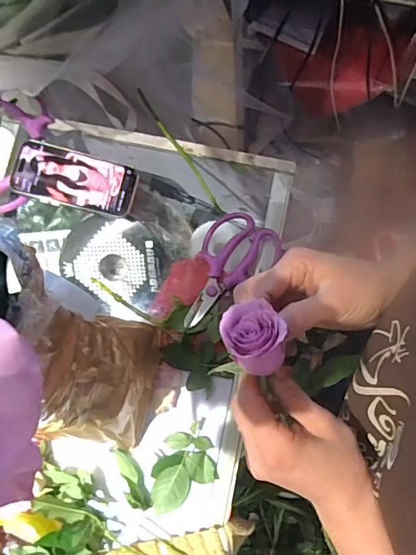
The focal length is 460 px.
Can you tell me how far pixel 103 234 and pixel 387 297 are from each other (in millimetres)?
436

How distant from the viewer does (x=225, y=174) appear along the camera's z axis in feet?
2.177

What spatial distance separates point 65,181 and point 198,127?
704mm

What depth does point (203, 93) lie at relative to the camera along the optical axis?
1.619 metres

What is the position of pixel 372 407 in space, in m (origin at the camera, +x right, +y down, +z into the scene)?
(0.117, 0.096, 0.300)

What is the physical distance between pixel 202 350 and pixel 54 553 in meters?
0.264

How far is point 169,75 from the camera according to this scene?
2.325ft

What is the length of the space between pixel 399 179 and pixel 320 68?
0.390 m

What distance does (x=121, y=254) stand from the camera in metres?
0.656

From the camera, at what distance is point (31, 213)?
2.237ft

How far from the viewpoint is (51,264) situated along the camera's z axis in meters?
0.684

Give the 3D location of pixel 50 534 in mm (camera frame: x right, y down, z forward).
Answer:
(-164, 281, 469)

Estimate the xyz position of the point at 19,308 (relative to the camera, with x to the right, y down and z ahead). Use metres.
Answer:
(-0.103, 0.023, 0.271)

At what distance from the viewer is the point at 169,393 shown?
0.537 meters

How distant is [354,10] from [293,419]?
0.814 m

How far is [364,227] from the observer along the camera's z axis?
4.006 ft

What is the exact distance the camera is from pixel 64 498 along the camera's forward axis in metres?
0.505
